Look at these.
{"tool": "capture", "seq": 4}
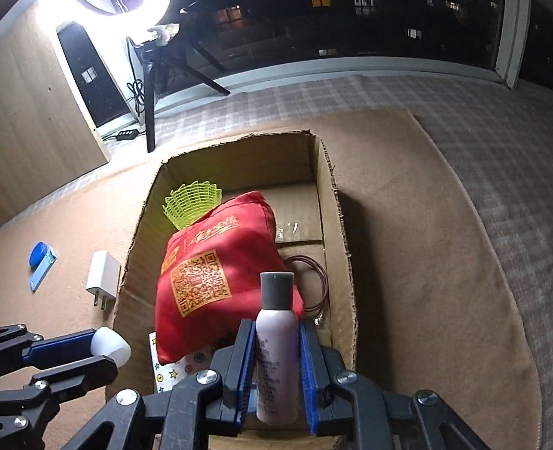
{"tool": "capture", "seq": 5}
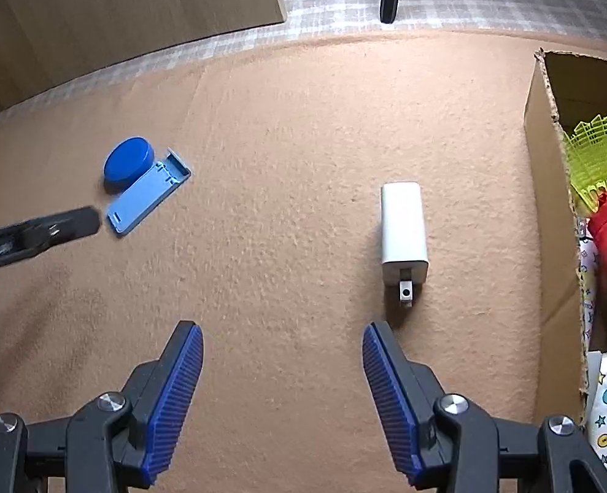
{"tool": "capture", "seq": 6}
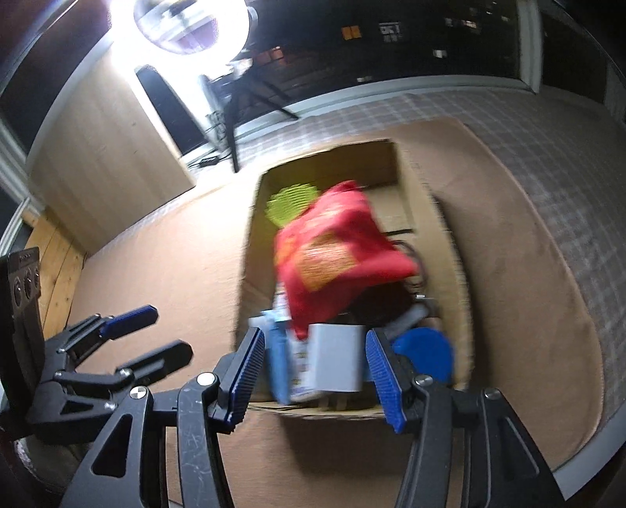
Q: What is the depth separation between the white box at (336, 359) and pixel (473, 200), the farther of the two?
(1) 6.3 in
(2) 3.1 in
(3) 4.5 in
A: 2
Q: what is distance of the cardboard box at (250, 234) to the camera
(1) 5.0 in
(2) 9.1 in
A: 2
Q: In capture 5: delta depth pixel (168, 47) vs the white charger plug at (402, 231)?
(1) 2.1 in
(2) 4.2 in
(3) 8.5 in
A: 3
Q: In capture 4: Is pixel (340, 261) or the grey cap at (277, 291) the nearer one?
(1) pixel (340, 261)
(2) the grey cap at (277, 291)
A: 2
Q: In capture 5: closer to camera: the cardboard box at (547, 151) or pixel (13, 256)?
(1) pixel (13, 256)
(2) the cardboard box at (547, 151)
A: 1
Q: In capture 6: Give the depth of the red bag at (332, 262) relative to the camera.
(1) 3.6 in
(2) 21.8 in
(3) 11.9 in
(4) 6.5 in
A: 4
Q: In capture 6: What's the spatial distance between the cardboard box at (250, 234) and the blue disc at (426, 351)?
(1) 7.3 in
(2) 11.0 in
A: 1
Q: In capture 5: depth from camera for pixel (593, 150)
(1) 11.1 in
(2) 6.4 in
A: 2
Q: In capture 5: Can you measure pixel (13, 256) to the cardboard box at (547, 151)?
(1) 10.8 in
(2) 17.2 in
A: 1
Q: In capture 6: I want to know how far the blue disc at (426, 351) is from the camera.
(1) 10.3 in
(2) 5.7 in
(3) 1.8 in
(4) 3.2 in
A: 2
